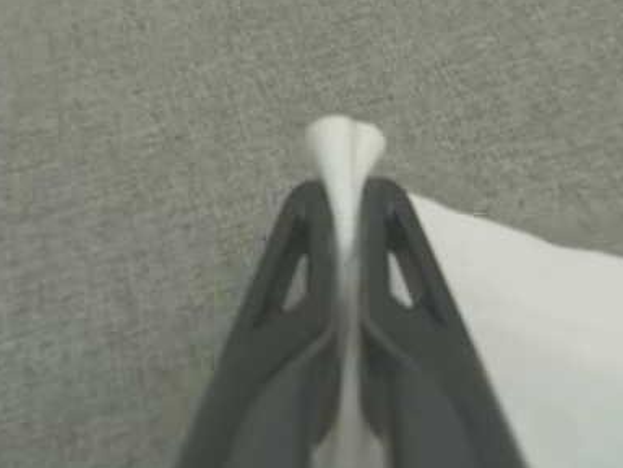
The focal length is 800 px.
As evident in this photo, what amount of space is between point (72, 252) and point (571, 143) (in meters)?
0.090

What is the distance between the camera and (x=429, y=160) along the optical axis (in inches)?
5.56

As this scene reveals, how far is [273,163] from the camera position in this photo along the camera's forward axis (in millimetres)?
144

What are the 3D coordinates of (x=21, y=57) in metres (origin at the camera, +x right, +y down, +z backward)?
(-0.059, -0.036, -0.163)

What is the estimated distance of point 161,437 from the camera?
4.84 inches

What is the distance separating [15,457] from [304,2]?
10.0cm

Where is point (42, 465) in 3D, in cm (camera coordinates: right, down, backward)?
(-3.9, 3.4, -12.3)

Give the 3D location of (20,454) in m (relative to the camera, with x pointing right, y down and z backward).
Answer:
(-0.043, 0.032, -0.124)

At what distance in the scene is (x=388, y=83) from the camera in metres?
0.150

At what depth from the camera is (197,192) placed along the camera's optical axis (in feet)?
0.469

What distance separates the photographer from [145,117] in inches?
5.99

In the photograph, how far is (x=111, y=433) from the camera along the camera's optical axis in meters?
0.125

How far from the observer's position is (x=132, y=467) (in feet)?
0.399

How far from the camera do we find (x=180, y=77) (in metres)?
0.156
